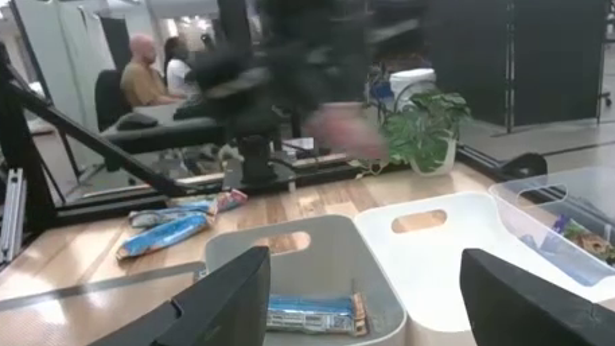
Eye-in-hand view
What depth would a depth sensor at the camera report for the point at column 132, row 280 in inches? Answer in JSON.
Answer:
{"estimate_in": 20.8}
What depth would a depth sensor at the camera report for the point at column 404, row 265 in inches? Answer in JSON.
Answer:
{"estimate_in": 17.5}
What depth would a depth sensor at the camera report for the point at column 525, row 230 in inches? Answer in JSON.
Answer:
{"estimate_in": 14.8}
